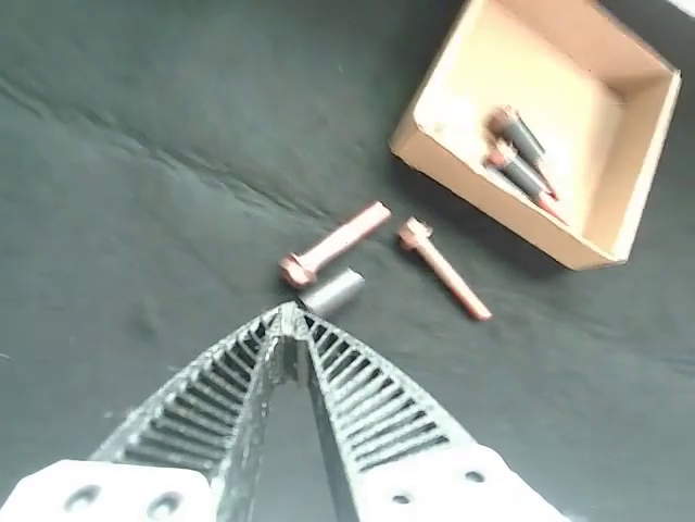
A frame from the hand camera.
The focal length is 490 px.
Q1. How far back from the lens is the loose sleeve at 333,289? [centimeters]
A1. 26.1 cm

Q2. which one closer to camera, the box at 436,152 or pixel 327,406?
A2. pixel 327,406

Q3. How far is the loose sleeve at 333,289 located from pixel 167,491? [centimeters]
A3. 19.3 cm

